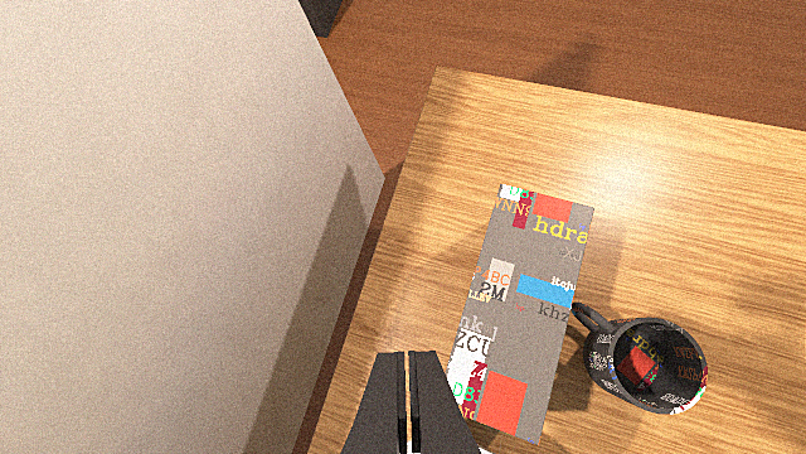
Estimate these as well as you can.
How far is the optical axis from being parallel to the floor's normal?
Approx. 17°

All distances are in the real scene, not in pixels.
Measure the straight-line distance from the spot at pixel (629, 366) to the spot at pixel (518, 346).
Approx. 0.19 m

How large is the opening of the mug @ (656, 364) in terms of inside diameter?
Approx. 0.08 m

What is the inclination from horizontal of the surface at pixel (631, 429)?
Approx. 0°

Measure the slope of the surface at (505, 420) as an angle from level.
Approx. 0°

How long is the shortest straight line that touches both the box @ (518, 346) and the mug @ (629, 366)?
Approx. 0.02 m

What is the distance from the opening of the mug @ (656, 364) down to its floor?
Approx. 0.08 m

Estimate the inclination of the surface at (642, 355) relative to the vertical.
Approx. 90°

